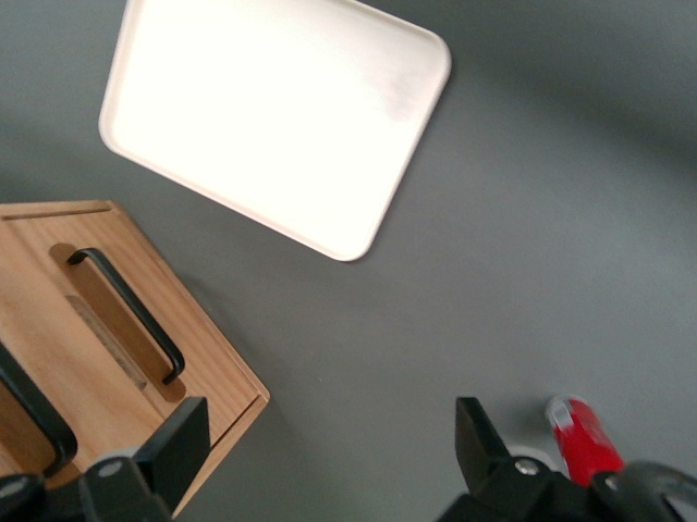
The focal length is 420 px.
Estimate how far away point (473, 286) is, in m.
0.489
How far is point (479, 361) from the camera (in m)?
0.504
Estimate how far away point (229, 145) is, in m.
0.516
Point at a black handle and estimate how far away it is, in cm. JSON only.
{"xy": [35, 402], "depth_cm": 29.3}
